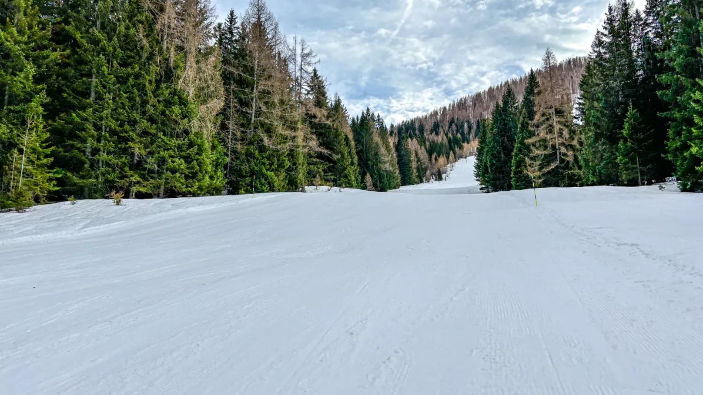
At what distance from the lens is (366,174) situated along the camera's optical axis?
45094 millimetres

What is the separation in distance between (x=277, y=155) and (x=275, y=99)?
3.51m

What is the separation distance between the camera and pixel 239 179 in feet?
61.7

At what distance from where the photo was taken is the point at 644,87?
17578mm

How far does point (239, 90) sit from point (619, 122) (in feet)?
75.6

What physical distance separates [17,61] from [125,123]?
146 inches

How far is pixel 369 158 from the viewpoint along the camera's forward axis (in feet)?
165

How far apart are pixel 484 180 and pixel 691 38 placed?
89.9 ft

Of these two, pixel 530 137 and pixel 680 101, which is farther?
pixel 530 137

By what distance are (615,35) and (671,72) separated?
8847mm

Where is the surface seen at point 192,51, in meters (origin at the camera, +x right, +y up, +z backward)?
(-7.95, 7.33, -15.50)

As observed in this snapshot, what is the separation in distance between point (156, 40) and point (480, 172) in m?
44.3

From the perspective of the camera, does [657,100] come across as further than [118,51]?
Yes

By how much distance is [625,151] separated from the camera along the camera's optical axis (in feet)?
55.0

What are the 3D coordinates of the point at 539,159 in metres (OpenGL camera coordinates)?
(14.66, 2.98, -24.16)

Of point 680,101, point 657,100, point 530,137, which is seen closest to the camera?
point 680,101

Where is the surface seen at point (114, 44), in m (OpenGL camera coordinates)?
(-10.69, 6.88, -13.96)

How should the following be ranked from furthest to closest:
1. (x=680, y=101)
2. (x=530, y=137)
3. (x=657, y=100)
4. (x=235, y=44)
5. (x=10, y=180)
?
1. (x=530, y=137)
2. (x=235, y=44)
3. (x=657, y=100)
4. (x=680, y=101)
5. (x=10, y=180)

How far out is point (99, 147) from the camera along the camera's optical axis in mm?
13172

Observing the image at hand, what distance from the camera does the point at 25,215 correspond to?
9773 millimetres

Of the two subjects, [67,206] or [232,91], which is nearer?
[67,206]

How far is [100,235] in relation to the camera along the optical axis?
27.1 ft

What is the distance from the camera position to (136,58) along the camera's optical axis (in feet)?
47.6
